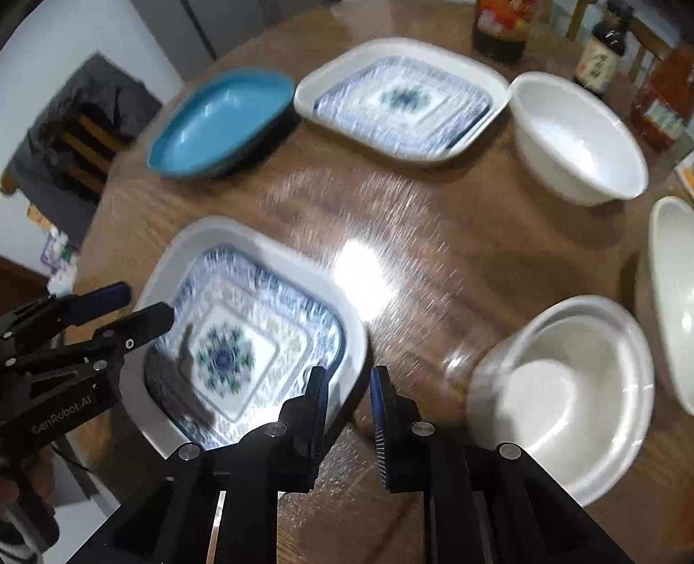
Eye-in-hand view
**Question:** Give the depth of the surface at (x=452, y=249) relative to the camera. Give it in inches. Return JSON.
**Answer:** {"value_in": 6.0}

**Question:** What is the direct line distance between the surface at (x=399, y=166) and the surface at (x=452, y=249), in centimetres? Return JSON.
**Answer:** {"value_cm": 6.6}

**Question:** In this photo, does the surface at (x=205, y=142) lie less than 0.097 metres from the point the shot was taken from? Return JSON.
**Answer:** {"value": false}

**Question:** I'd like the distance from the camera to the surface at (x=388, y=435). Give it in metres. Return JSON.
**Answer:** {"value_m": 0.075}

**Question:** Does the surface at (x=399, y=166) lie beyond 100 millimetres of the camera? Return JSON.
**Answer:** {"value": true}

